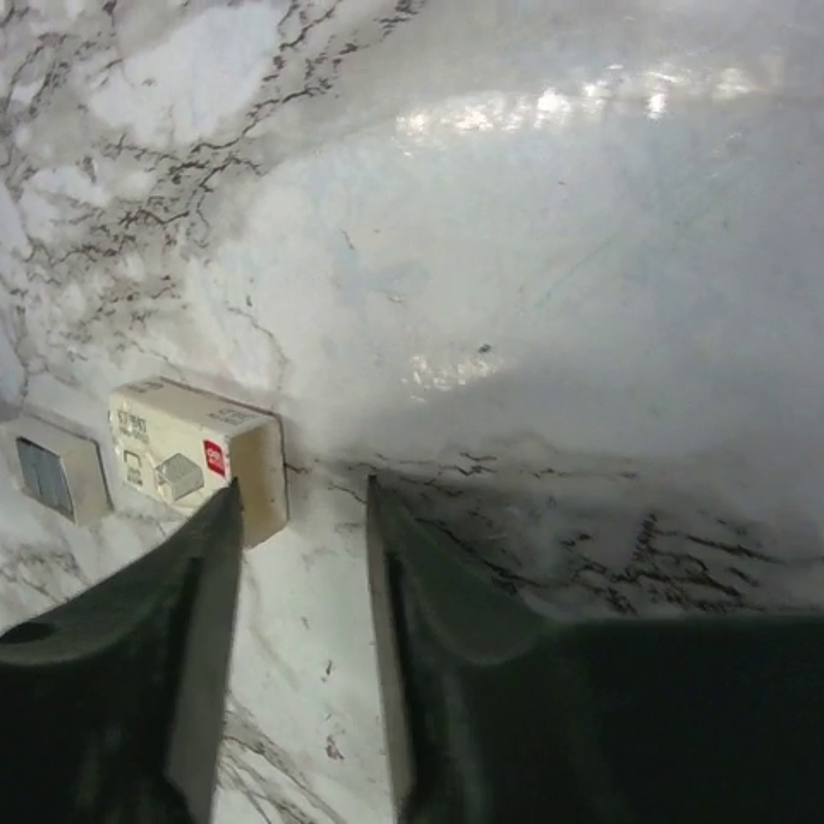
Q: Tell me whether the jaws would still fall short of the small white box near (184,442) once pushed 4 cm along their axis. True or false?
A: False.
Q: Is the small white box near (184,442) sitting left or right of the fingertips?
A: left
